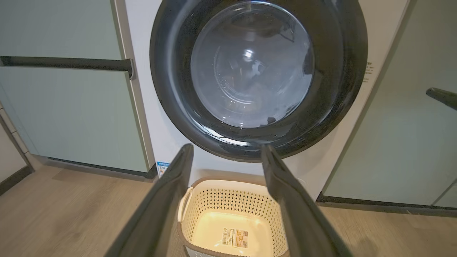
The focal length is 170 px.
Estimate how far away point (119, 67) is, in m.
0.471
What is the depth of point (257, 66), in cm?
43.8
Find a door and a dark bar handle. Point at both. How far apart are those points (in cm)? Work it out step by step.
Door: at (226, 147), depth ≈ 51.4 cm
Dark bar handle: at (71, 63), depth ≈ 48.2 cm
Difference in the image plane ≈ 51.1 cm
Depth difference = 51.4 − 48.2 = 3.2 cm
Total distance = √(difference in the image plane² + depth difference²) = √(51.1² + 3.2²) = 51.2 cm
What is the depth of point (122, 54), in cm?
44.8
